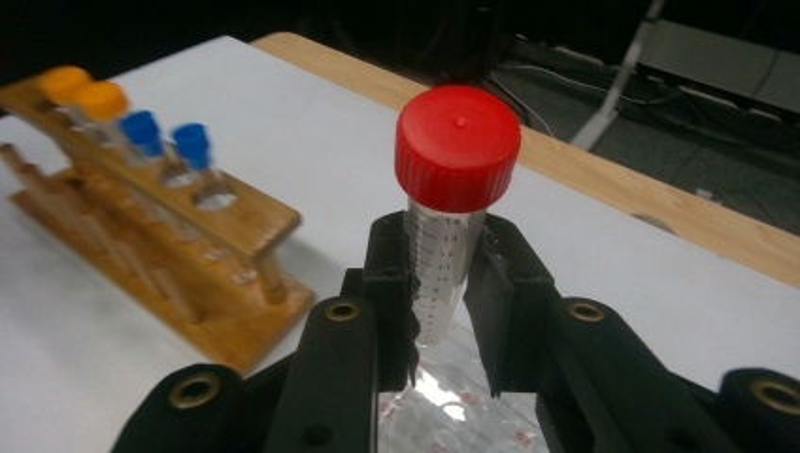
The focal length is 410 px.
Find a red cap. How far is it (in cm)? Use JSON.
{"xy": [457, 148], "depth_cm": 5.4}
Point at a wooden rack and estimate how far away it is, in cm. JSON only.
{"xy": [123, 238], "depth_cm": 21.2}
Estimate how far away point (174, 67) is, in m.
0.48
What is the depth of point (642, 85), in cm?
177.9
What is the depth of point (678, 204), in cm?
39.3
